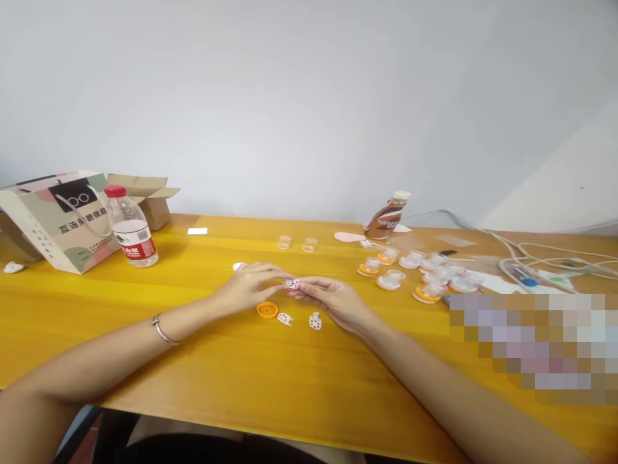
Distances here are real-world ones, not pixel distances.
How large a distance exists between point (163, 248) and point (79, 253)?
0.175 m

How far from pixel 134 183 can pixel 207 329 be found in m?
0.575

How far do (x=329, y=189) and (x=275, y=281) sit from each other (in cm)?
112.8

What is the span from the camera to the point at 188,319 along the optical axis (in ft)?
0.760

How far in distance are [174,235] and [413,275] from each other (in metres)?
0.577

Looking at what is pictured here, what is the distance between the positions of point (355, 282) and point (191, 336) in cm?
34.0

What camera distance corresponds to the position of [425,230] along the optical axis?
0.780 metres

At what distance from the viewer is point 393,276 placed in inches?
18.25

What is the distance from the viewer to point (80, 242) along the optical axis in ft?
0.947

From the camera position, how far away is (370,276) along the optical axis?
1.663ft

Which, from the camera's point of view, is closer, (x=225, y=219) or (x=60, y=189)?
(x=60, y=189)

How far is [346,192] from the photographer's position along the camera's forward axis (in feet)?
4.576

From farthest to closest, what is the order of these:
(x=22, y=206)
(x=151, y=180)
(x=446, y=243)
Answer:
(x=446, y=243)
(x=151, y=180)
(x=22, y=206)

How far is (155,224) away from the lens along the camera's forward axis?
0.488 meters

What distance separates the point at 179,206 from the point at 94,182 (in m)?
1.110

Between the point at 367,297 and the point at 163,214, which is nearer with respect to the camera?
the point at 367,297

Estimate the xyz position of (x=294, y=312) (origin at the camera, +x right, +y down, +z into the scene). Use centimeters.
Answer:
(-2.5, 17.7, 36.0)

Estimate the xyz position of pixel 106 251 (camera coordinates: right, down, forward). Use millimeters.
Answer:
(-441, 57, 354)

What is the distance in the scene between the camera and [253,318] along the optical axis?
32.8cm

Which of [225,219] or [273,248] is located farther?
[225,219]

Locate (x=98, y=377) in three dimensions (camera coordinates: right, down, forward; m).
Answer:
(-0.209, 0.203, 0.155)

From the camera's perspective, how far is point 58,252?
0.854 ft

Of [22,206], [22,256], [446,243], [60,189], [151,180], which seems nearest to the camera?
[22,206]
